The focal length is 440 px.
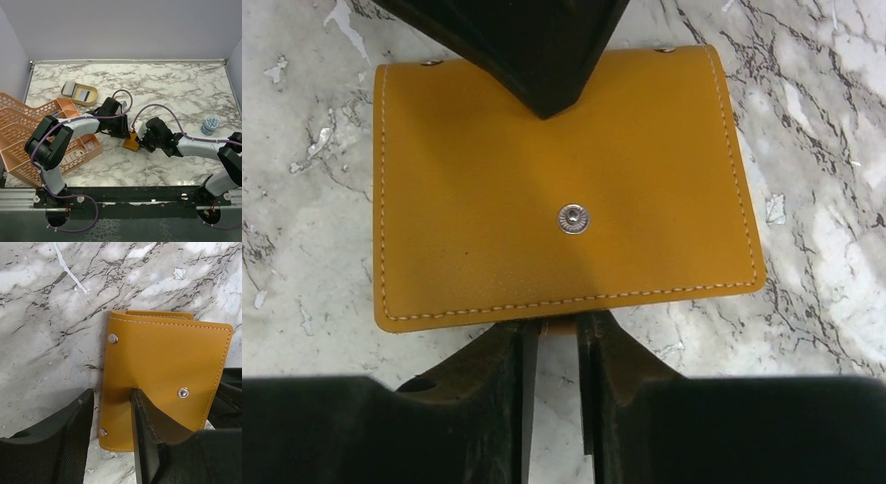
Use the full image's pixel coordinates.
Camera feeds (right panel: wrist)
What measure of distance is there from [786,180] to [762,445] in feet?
0.487

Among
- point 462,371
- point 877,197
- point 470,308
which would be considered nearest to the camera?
point 462,371

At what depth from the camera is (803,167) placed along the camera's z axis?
15.6 cm

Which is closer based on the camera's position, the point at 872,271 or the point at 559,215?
the point at 559,215

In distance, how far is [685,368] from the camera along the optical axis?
0.162 m

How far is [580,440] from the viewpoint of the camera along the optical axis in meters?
0.162

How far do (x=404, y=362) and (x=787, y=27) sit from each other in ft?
0.585

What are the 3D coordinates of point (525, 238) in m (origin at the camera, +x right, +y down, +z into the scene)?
(-0.010, -0.001, 0.118)

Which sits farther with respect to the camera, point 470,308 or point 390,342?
point 390,342

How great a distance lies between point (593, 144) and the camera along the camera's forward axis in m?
0.123

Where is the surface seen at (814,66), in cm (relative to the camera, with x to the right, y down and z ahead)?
(8.9, -6.3, 15.2)

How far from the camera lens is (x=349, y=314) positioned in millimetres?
150

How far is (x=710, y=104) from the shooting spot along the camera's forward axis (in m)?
0.127

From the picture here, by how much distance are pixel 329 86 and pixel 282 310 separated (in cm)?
7.5

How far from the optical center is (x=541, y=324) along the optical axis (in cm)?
13.8

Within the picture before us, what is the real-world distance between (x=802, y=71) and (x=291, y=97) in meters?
0.172

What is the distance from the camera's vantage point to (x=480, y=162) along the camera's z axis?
0.397 ft
